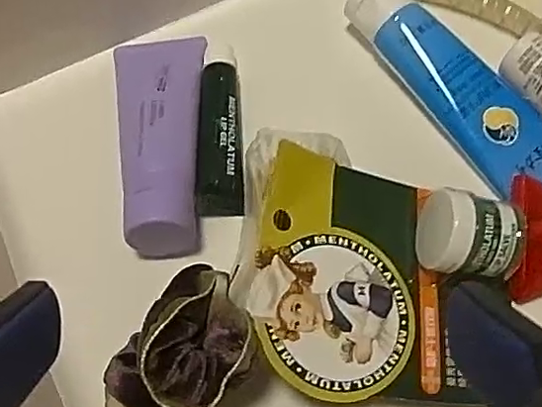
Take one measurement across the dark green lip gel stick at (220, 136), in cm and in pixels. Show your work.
Physical span ≈ 7.2 cm
Edge pixels: (220, 60), (220, 217)
Span in the image = 217 - 60 = 157 px
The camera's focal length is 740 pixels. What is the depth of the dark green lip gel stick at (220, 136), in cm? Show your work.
Distance = focal length × physical span / span in the image = 740 × 7.2 / 157 = 33.9 cm
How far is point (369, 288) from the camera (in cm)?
26.5
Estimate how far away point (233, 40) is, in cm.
35.7
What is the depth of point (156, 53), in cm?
34.7
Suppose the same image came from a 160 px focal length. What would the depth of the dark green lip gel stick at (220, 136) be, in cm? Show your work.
Distance = focal length × physical span / span in the image = 160 × 7.2 / 157 = 7.3 cm
